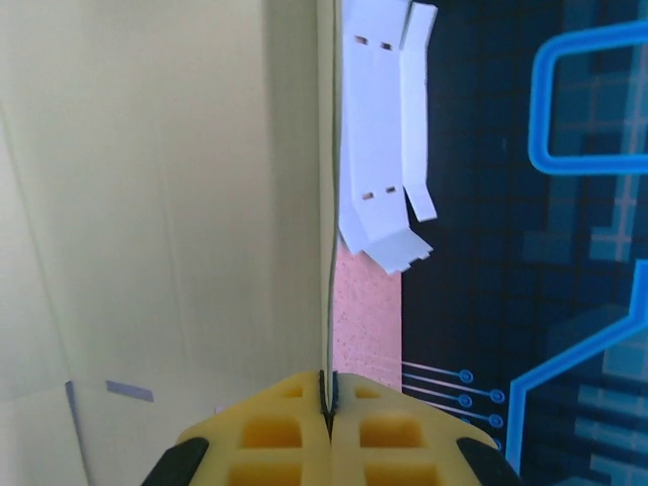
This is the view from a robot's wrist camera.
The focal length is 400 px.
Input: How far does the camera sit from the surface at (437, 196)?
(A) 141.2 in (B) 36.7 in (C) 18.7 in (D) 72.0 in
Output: C
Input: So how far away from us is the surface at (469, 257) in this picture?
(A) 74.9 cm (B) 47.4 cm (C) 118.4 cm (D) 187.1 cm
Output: B
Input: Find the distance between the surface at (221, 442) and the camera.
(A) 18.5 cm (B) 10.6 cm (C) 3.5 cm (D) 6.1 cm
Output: D
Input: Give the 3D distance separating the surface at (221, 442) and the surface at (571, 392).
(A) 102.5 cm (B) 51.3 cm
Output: B
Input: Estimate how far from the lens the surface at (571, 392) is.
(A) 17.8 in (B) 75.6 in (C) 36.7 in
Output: A
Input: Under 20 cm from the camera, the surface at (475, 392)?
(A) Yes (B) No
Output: B
